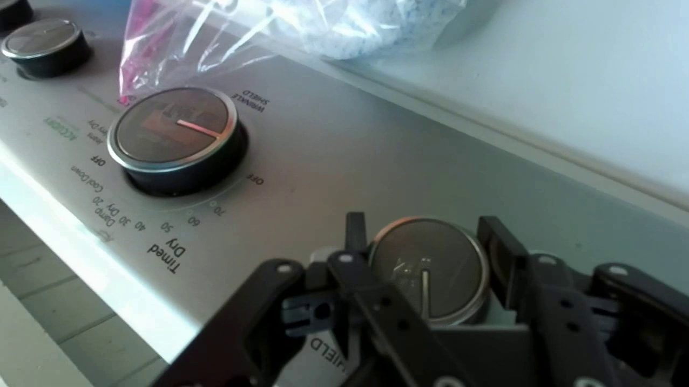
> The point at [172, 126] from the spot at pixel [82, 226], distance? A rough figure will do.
0.07 m.
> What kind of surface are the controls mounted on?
They are mounted on the silver-grey control panel of what looks like a clothes dryer.
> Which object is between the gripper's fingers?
A round knob
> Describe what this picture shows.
A black gripper reaches around a round knob on a grey appliance panel, with other knobs along the panel and a clear plastic bag behind it.
